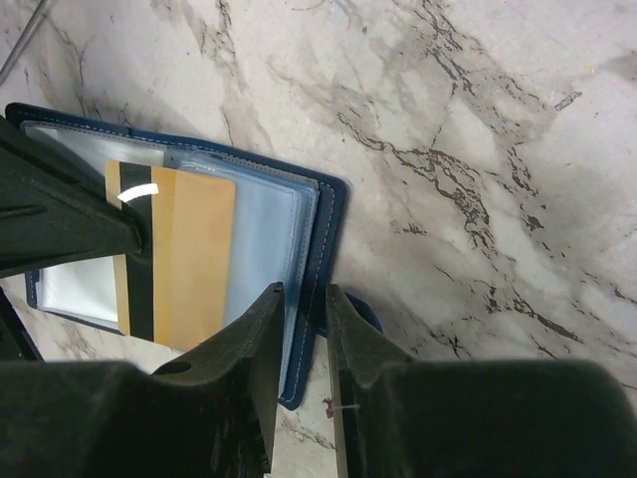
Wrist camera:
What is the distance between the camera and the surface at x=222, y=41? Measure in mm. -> 155mm
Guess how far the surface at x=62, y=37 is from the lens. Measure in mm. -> 205mm
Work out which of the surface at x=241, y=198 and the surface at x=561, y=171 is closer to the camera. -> The surface at x=561, y=171
